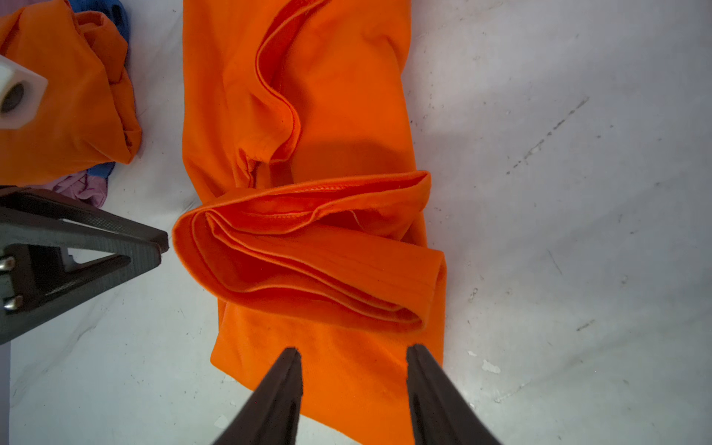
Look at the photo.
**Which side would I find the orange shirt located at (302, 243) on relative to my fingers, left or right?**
left

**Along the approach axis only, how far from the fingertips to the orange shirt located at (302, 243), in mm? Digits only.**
49

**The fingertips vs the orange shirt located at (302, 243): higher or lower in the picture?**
lower

